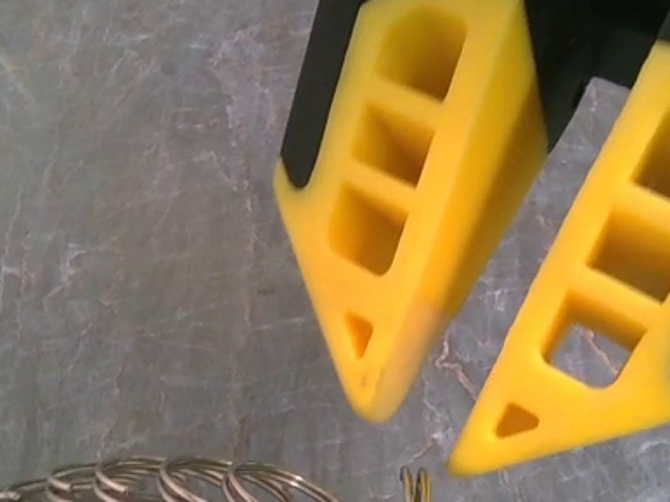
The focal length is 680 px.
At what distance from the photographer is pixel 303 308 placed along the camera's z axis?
31.8 cm

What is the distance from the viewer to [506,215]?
0.390 ft

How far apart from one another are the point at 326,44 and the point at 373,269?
0.032m

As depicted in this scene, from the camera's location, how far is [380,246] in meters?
0.104

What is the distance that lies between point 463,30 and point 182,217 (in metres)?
0.294

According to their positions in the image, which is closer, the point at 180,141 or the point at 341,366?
the point at 341,366

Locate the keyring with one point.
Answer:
(144,490)

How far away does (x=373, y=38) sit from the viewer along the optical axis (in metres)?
0.091

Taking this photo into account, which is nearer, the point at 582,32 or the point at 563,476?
the point at 582,32

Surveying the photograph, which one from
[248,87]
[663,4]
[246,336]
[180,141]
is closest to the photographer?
[663,4]

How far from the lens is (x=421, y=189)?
3.50 inches

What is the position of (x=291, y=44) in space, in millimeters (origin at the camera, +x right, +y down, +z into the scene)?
(-26, -131, 452)

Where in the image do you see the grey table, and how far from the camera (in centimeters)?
[75,153], 40.5 centimeters

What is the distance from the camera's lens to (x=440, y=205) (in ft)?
0.289

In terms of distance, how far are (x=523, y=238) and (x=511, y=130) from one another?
23.7 cm

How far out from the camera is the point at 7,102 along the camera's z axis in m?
0.443

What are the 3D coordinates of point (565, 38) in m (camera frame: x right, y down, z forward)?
(0.036, -0.033, 0.106)

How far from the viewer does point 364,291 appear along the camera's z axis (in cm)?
9.5

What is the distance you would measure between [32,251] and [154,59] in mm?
159
